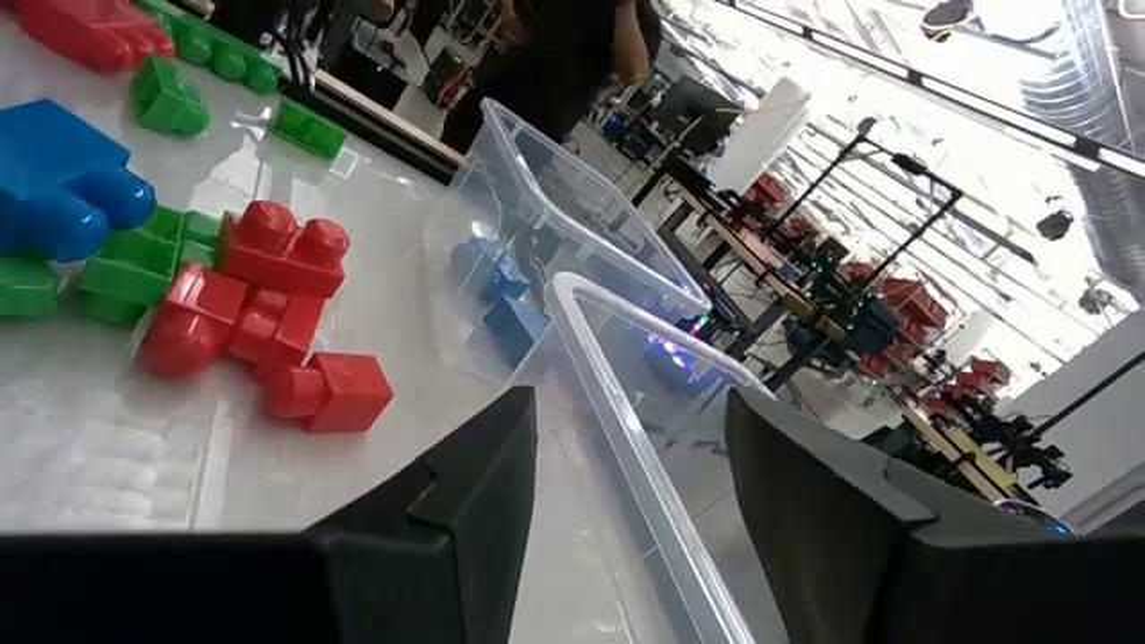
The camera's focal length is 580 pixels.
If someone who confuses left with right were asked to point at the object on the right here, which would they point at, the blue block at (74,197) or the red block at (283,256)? the blue block
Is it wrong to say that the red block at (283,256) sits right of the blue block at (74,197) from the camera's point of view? no
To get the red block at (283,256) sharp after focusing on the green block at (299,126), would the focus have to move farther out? no
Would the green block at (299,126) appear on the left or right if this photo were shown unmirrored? left
